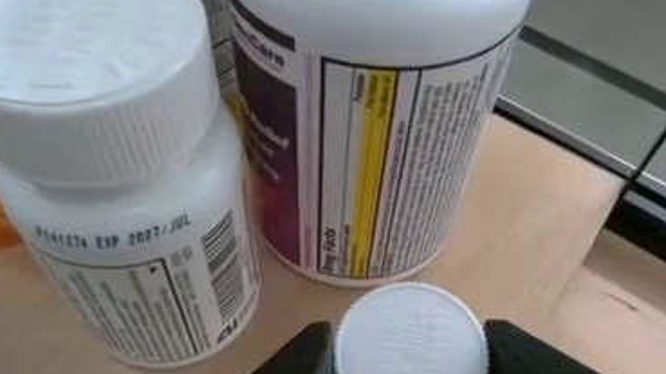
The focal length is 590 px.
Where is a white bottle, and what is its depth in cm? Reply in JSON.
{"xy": [74, 60], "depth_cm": 9.3}
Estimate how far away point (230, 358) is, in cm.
16.5
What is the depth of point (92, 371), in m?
0.160
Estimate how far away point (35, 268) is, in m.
0.175
